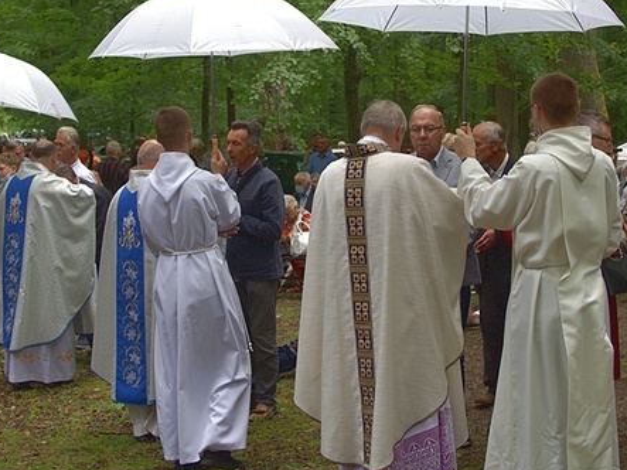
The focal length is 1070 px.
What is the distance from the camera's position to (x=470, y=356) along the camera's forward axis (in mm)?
9163

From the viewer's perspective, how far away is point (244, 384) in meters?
6.17

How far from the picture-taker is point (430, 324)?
5188 mm

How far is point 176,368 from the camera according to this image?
613 cm

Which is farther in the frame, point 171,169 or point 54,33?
point 54,33

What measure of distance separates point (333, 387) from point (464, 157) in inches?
50.6

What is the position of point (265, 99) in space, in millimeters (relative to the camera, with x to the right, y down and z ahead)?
(-719, -2020, 15963)

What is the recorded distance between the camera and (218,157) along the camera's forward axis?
719cm

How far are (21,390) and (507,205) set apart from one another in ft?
16.8

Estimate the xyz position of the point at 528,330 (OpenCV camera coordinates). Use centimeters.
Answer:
(97, 43, 487)

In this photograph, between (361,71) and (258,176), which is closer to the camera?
(258,176)

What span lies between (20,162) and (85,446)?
3.19 m

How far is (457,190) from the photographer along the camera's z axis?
5133mm

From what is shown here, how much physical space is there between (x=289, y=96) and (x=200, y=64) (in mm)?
2883

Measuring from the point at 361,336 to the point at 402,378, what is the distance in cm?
28

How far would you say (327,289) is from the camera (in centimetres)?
532

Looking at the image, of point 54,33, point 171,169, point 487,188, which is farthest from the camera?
point 54,33

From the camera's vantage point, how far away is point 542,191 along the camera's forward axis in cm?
482

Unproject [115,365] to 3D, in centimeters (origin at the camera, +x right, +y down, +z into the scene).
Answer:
(-125, 83, 684)

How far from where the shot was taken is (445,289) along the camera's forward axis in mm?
5243

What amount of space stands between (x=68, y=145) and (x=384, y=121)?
190 inches

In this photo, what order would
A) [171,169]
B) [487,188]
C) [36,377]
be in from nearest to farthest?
[487,188]
[171,169]
[36,377]

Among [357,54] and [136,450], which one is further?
[357,54]
